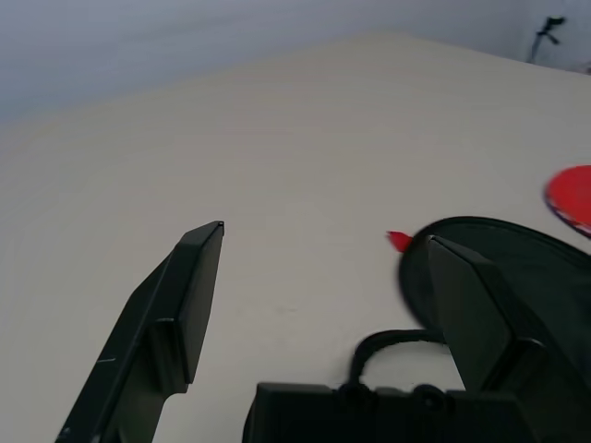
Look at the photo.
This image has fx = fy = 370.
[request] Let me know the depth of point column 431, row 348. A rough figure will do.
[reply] 0.25 metres.
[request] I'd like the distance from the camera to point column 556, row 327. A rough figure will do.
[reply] 0.25 metres.
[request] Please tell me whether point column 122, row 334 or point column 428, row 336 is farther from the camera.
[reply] Point column 428, row 336.
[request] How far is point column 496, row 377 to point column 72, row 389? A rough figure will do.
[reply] 0.27 metres.
